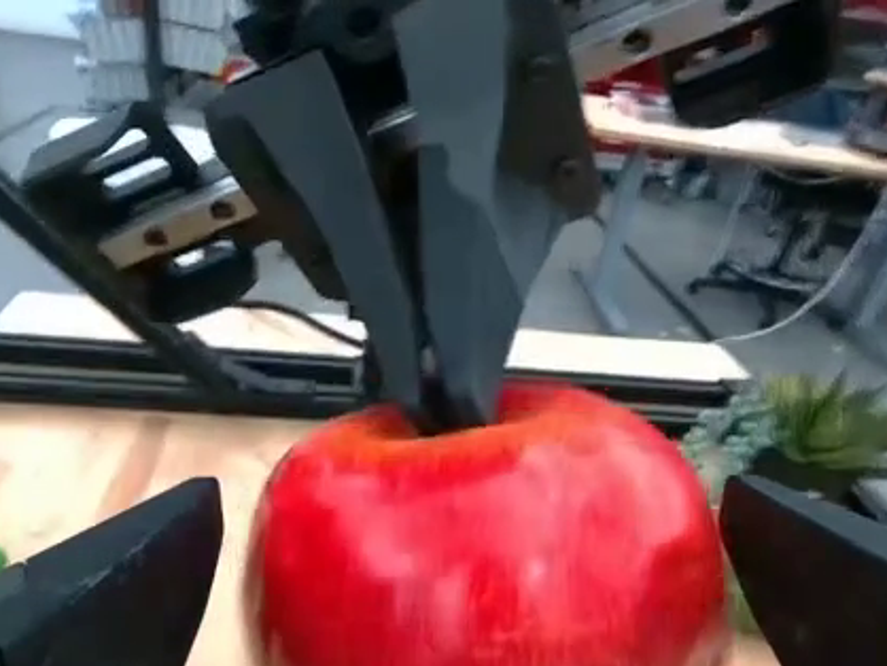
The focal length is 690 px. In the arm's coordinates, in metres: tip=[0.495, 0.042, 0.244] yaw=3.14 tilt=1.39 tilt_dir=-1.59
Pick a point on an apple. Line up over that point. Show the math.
Apple: pixel (487, 573)
Spot straight below the gripper: (470, 501)
Error right in the image ≈ -0.002 m
Error up in the image ≈ -0.025 m
Image right, in the arm's axes = (cos(yaw), sin(yaw)) = (cos(3.14), sin(3.14)) = (-1.000, 0.002)
Image up, in the arm's axes = (-sin(yaw), cos(yaw)) = (-0.002, -1.000)
Move = error right × image right + error up × image up = -0.002 × (-1.000, 0.002) + (-0.025) × (-0.002, -1.000) = (0.002, 0.025) m
Target = tip + move = (0.495, 0.042) + (0.002, 0.025) = (0.497, 0.067) m
Distance to move = √(0.002² + 0.025²) = 0.025 m
Lined up to begin with (within 0.02 m)? 0.025 ≥ 0.02, so no
